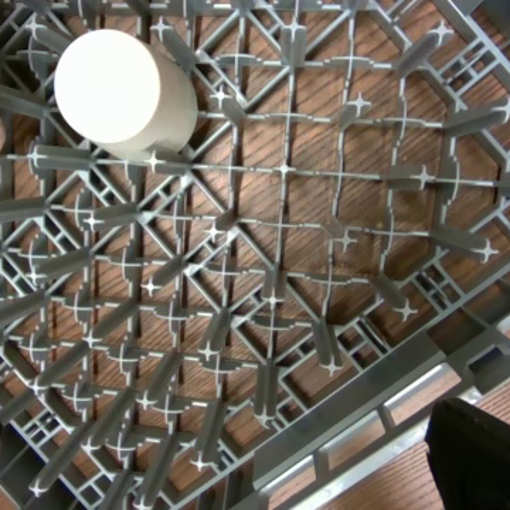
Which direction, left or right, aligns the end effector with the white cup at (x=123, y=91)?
Left, judging by the image.
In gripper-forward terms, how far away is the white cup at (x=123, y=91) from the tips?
Something like 17.9 centimetres.
